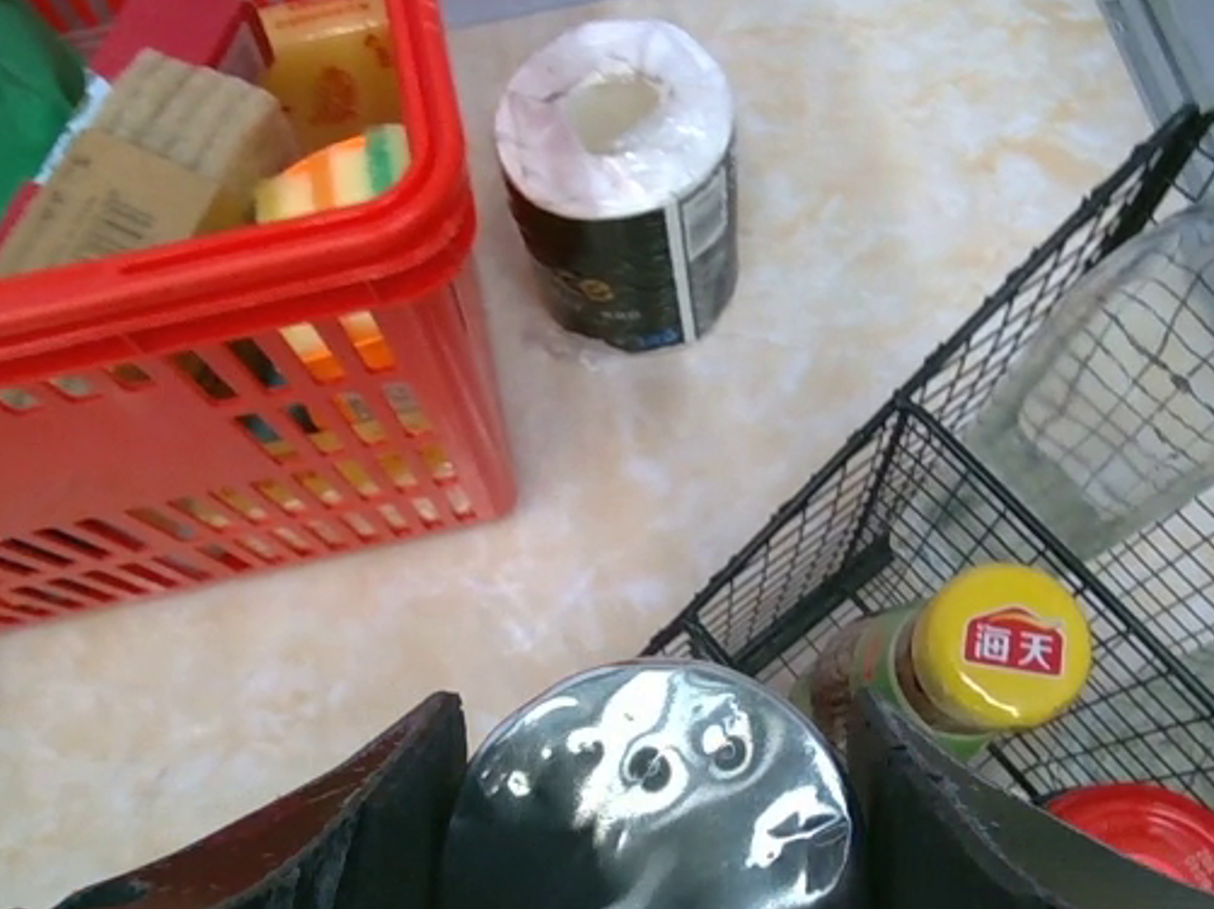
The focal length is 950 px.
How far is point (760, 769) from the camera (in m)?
0.13
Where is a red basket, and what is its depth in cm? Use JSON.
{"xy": [126, 438], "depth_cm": 27.6}
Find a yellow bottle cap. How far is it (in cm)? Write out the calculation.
Location: (1004, 639)
Opposite edges: (942, 710), (1063, 588)
Span in pixels = √((1063 - 942)² + (710 - 588)²) = 172 px
Actual span ≈ 3.4 cm
Distance = focal length · actual span / span in pixels = 950 · 3.4 / 172 = 18.8 cm
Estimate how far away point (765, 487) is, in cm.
43.8
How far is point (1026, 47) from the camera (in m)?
0.51
